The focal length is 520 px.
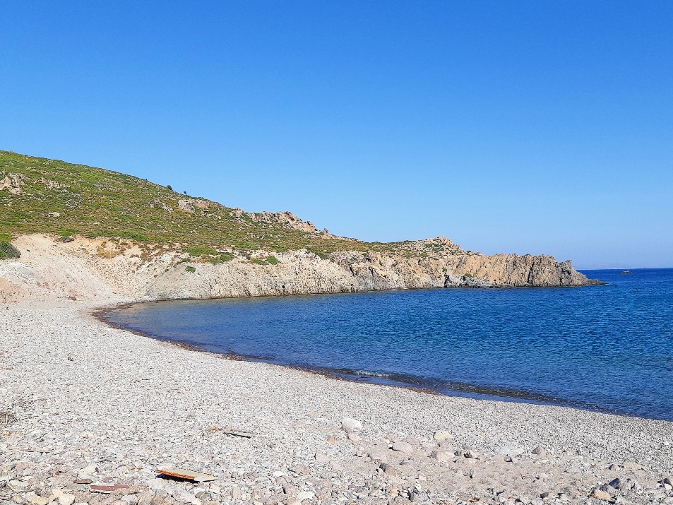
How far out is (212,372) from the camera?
72.8ft

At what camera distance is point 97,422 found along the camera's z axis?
43.0 ft

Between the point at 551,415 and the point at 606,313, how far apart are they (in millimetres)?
43756

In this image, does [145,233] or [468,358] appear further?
[145,233]

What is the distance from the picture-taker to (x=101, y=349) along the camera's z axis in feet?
86.1

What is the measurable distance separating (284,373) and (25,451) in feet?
44.5

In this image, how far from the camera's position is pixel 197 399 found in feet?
55.0

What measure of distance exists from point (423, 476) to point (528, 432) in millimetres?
5582

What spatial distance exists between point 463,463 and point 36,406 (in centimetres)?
1147

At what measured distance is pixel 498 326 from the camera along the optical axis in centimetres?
4244

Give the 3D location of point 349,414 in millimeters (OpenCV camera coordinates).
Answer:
(408, 5071, 15946)

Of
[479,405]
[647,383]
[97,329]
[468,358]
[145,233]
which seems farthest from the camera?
[145,233]

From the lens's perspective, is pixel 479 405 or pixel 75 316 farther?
pixel 75 316

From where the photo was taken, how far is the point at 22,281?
5372 centimetres

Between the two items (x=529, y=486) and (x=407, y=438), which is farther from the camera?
(x=407, y=438)

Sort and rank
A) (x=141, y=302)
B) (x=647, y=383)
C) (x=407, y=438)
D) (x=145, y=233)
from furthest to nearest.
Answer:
(x=145, y=233)
(x=141, y=302)
(x=647, y=383)
(x=407, y=438)

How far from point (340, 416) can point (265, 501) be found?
6940 mm

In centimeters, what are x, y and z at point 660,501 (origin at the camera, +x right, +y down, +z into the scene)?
(612, 471, 939)

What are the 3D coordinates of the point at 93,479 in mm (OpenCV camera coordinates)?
(-4296, 4042, 9265)

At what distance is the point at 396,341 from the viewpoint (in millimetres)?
34756

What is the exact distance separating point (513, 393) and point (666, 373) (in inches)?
347

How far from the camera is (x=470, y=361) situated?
2758 centimetres

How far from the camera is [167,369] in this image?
22.1m
